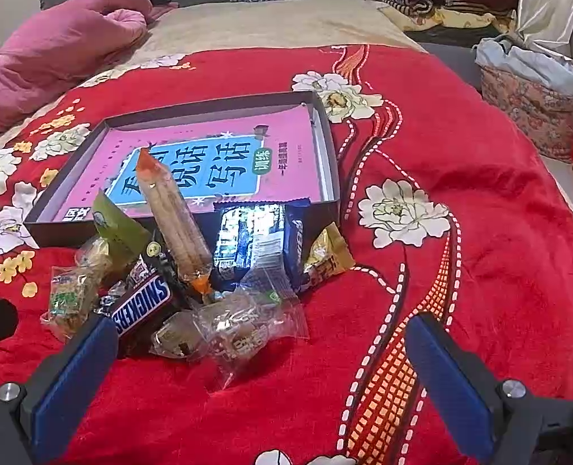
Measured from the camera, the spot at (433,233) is 10.6in away.
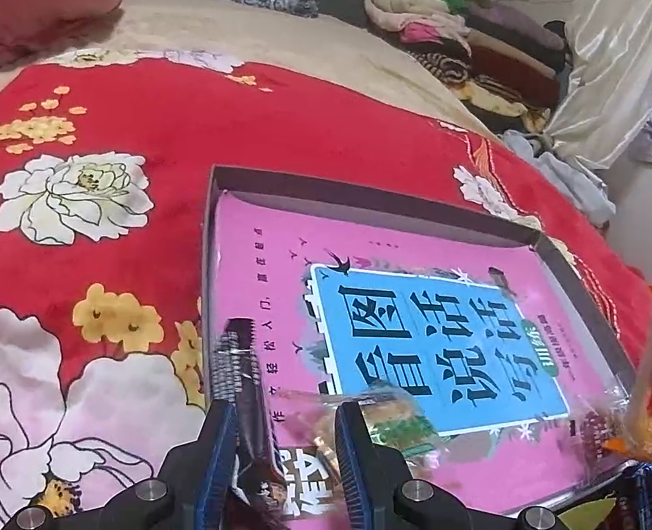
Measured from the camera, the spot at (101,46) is 20.8in away.
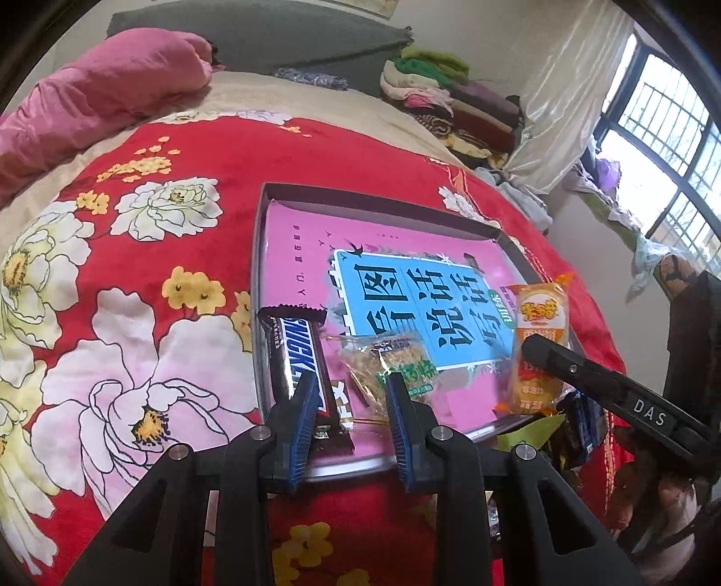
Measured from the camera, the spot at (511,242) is 12.4in away.
